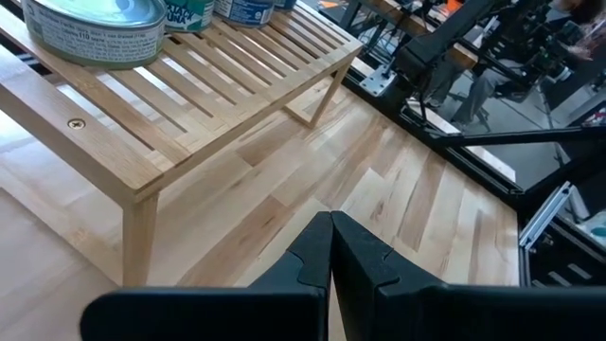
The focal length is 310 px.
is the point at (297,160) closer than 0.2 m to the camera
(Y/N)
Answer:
N
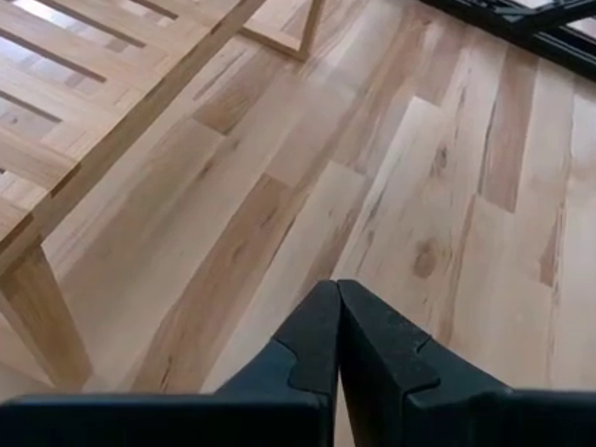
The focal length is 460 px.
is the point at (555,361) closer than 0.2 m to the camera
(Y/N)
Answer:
N
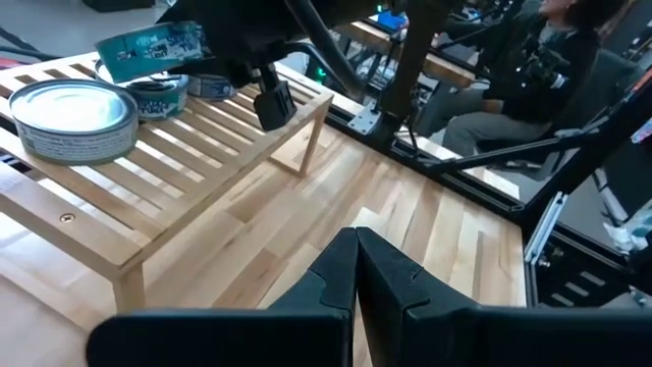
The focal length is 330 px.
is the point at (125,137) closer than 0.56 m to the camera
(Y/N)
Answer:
Y
